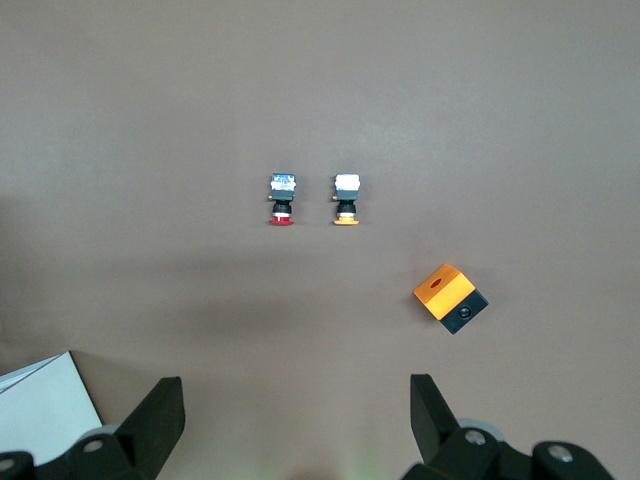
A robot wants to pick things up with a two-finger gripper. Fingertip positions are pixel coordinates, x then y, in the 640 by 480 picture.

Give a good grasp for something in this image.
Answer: [[428, 318], [473, 279]]

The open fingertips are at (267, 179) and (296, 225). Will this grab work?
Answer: Yes

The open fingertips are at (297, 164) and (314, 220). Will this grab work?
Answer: No

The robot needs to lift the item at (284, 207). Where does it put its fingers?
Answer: [[267, 199], [301, 199]]

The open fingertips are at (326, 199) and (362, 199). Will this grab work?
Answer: Yes

